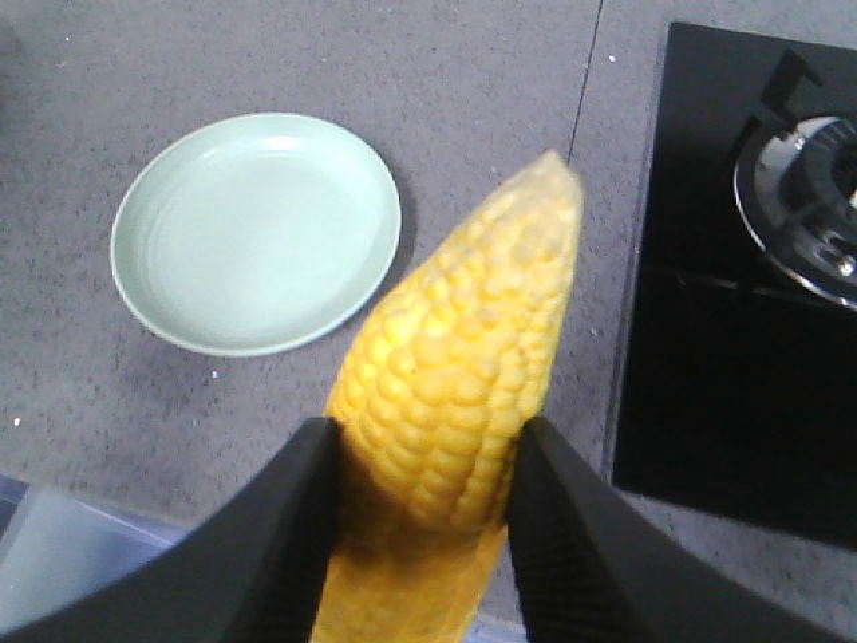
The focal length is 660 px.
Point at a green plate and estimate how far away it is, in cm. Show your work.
Position in the image: (256, 228)
Edges: (111, 235), (399, 235)
Size in the image = 399 - 111 = 288 px
True size ≈ 19.8 cm
Distance = focal length * true size / size in the image = 660 * 19.8 / 288 = 45.4 cm
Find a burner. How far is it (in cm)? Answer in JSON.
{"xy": [809, 202], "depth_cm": 44.9}
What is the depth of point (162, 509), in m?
0.394
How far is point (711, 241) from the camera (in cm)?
46.9
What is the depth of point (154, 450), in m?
0.408
